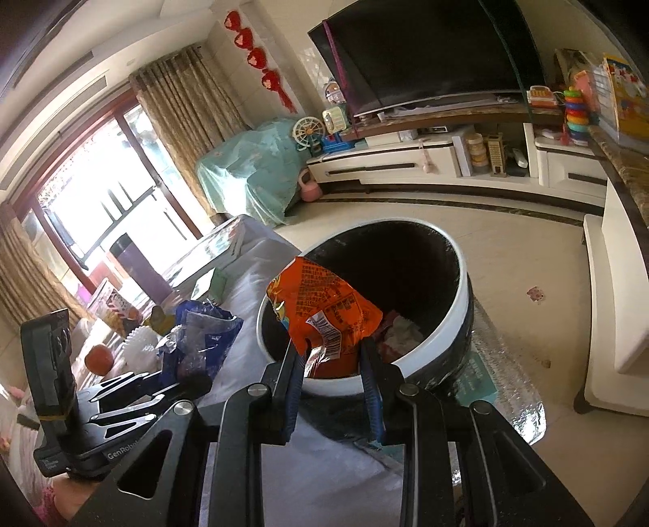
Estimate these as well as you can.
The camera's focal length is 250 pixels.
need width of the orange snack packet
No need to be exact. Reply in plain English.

Best guess: 52 mm.

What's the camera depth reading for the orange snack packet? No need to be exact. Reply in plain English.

The camera is 112 mm from the orange snack packet.

